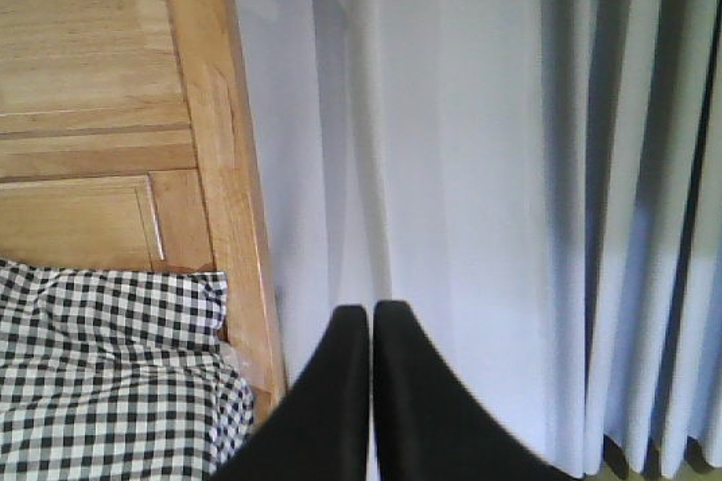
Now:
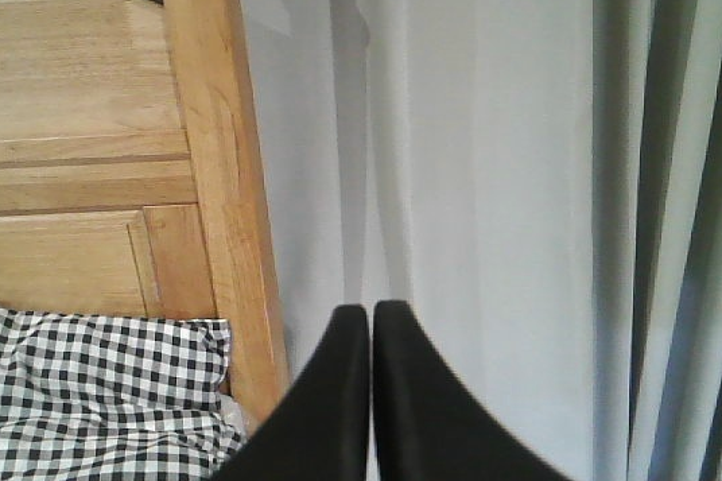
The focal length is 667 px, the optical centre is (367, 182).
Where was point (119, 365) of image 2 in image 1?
[129, 312]
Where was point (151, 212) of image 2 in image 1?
[156, 176]
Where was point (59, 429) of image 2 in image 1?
[80, 363]
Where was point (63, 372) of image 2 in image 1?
[81, 317]
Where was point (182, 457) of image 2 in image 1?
[188, 383]
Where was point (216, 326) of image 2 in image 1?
[214, 278]
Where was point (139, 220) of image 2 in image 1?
[146, 184]
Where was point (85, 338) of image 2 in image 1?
[99, 289]
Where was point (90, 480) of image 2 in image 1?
[110, 400]
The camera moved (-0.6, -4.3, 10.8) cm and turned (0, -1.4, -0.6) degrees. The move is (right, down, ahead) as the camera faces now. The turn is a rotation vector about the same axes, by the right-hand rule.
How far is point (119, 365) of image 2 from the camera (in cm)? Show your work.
Match in image 1: (129, 312)
Lens distortion: small
Without the rotation = (129, 312) rotated by (0, 1.4, 0.6) degrees = (146, 309)
Disparity in y = 309 - 365 = -56 px
Pixels from centre = 309 - 182 = 127 px
Depth = (focal length · move down - pixels from centre · move ahead) / disparity = (667 · (-4.3) - 127 · 10.8) / (-56) = (-2868.1 - 1371.6) / (-56) = -4239.7 / (-56) = 75.7 cm
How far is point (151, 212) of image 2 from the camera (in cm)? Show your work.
Match in image 1: (156, 176)
Lens distortion: small
Without the rotation = (156, 176) rotated by (0, 1.4, 0.6) degrees = (174, 174)
Disparity in y = 174 - 212 = -38 px
Pixels from centre = 174 - 182 = -8 px
Depth = (focal length · move down - pixels from centre · move ahead) / disparity = (667 · (-4.3) - (-8) · 10.8) / (-38) = (-2868.1 - (-86.4)) / (-38) = -2781.7 / (-38) = 73.2 cm
